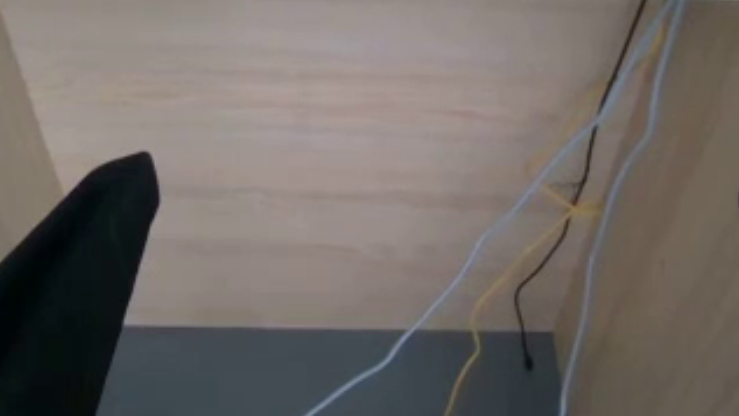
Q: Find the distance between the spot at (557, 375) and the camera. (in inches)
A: 51.5 in
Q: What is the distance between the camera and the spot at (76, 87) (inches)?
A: 39.7 in
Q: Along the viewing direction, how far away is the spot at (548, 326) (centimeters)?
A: 132.8 cm
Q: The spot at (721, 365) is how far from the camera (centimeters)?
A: 79.4 cm
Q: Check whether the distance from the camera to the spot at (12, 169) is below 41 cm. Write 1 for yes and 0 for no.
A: 0
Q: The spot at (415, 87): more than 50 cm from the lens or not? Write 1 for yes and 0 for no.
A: 1
